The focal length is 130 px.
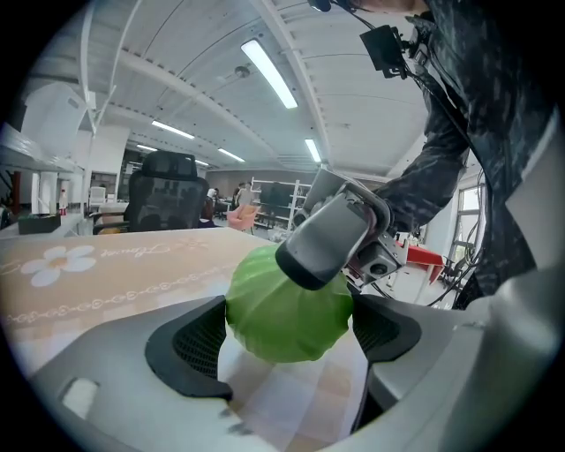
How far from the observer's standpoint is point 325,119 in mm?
2190

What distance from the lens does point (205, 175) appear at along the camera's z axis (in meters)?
5.217

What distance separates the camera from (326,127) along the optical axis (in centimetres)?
244.4

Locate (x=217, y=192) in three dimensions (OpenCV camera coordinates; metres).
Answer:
(-2.704, -1.405, 4.915)

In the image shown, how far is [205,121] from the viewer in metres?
2.617

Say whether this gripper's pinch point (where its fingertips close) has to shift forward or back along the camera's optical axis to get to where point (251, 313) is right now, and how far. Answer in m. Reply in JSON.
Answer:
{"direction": "back", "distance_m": 0.026}

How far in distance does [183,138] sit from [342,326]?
18.444ft

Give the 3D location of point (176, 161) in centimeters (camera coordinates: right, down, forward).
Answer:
(-67.6, -40.4, 64.2)

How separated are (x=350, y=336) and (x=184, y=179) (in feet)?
3.275

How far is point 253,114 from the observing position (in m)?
2.382

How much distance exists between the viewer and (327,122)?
2256mm

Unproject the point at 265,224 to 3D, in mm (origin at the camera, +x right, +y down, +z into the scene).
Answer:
(-722, -83, 4801)

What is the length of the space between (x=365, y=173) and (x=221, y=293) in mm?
5358

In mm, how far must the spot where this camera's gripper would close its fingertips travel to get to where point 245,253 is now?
260

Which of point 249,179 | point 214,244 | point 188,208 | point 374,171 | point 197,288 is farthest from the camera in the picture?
point 249,179

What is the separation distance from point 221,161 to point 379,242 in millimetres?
6486

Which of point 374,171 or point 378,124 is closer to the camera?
point 378,124

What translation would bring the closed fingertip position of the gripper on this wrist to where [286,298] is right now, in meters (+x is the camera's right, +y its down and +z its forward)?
(-0.007, -0.004, -0.025)

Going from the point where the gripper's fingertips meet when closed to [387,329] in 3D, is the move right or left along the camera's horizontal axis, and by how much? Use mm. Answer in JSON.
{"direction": "right", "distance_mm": 53}

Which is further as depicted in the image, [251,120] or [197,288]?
[251,120]

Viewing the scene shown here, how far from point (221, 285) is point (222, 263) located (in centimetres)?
8.1

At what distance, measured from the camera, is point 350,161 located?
377.5 centimetres

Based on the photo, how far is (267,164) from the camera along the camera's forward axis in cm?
468.2

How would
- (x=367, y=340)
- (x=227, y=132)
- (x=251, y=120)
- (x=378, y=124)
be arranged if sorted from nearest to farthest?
(x=367, y=340)
(x=378, y=124)
(x=251, y=120)
(x=227, y=132)

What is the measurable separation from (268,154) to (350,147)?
266.6 cm

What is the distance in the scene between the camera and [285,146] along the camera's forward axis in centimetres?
373.0

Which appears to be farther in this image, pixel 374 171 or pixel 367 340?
pixel 374 171
